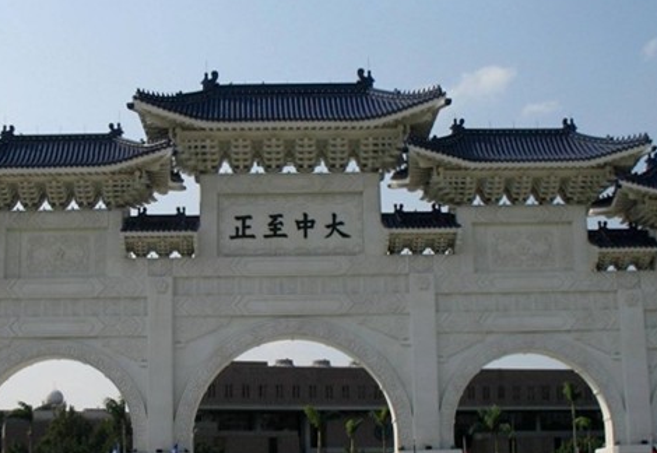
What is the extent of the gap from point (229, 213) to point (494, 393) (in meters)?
43.8

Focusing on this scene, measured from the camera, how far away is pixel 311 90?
30.7m

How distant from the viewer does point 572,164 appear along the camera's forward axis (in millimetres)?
29707

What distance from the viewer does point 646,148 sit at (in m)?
29.8

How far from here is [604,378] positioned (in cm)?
2971

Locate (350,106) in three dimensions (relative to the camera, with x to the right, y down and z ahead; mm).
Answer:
(541, -3007, 30086)

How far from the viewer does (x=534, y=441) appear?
72621 mm

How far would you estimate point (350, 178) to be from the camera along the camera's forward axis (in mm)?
30011

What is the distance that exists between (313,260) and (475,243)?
412 centimetres

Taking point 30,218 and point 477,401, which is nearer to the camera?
point 30,218

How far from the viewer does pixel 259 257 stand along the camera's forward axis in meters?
29.3

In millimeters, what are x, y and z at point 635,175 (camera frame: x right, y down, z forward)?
(7706, -1282, 30432)

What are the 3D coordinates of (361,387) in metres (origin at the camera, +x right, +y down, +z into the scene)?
(1.92, 9.45, 69.93)

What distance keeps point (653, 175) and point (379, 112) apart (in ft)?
24.0

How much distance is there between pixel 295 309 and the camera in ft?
95.4

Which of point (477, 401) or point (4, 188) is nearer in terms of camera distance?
point (4, 188)

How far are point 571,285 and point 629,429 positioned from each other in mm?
3765

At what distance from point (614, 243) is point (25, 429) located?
162 ft

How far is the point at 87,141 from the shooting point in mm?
30386

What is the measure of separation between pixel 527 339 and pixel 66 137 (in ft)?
41.8
